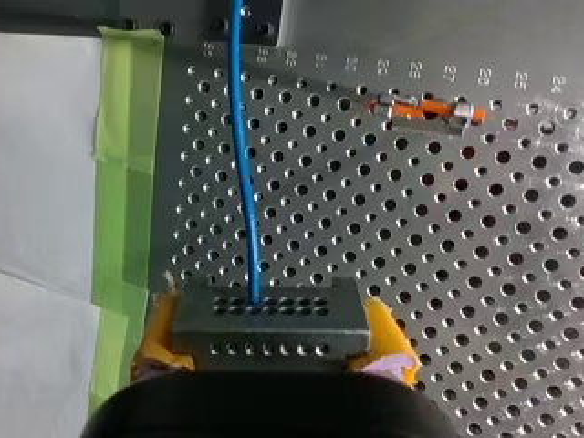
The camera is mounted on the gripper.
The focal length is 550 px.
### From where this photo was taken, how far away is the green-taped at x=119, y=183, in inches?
16.5 in

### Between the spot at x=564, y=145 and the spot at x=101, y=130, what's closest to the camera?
the spot at x=564, y=145

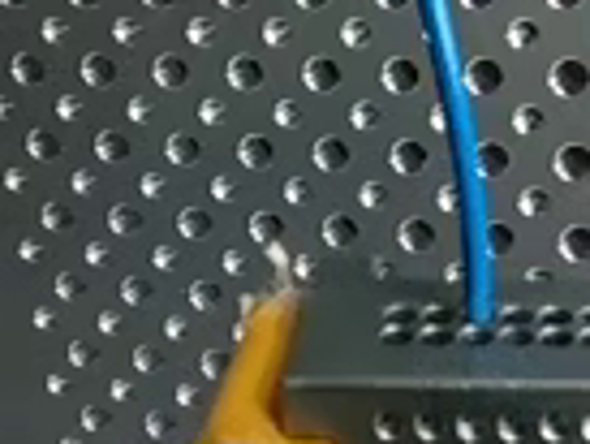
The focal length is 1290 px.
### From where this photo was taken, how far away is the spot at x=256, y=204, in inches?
12.9 in

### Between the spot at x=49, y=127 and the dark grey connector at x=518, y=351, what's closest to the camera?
the dark grey connector at x=518, y=351

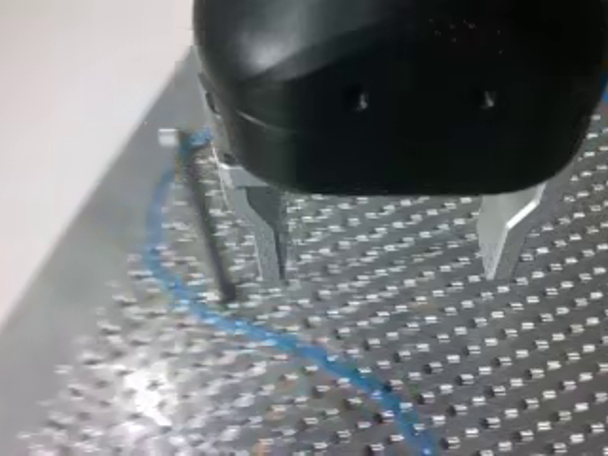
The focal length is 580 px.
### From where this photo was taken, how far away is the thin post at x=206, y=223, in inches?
11.6 in

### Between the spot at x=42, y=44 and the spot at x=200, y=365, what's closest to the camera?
the spot at x=200, y=365

